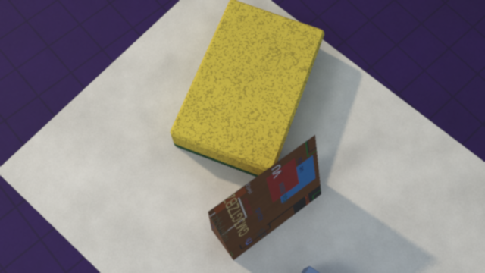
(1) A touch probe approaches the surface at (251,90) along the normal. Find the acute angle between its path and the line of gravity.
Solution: 0°
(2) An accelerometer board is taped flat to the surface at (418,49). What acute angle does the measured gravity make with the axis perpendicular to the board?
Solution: 0°
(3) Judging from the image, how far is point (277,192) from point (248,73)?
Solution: 90 millimeters
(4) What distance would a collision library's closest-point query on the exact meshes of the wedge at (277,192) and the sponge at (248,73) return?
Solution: 4 millimeters
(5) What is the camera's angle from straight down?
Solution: 19°
